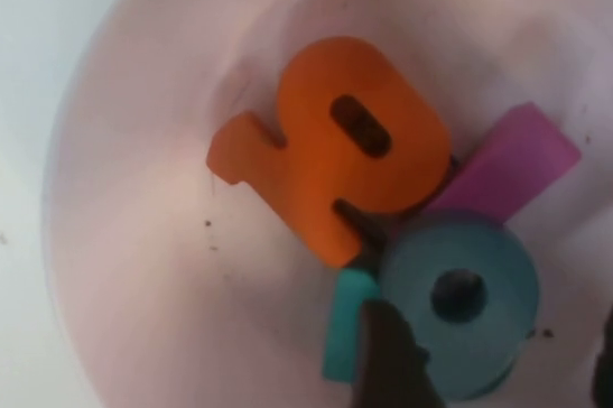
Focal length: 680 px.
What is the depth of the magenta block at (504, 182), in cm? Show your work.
Physical size ~ 1.3 cm
Endpoints: (474, 153), (526, 204)
Apparent size = sqrt((526 - 474)**2 + (204 - 153)**2) = 73 px
Depth = focal length * physical size / apparent size = 680 * 1.3 / 73 = 12.1 cm
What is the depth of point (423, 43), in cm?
13.5
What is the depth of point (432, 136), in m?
0.127
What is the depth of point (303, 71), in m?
0.128
